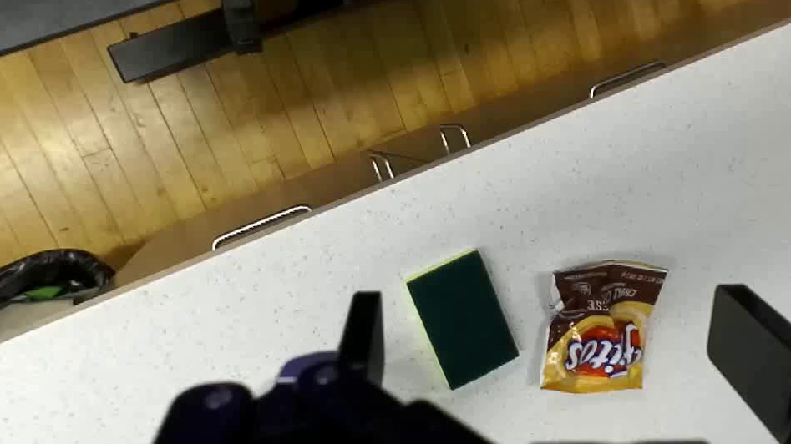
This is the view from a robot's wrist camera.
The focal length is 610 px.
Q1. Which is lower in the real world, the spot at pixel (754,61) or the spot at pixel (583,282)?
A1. spot at pixel (754,61)

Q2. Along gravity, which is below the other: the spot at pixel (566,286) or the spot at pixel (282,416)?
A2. spot at pixel (566,286)

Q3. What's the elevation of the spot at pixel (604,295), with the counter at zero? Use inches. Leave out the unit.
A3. 1.2

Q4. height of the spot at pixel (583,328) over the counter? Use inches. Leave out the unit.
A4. 1.1

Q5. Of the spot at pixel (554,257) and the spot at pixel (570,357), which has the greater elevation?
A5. spot at pixel (570,357)

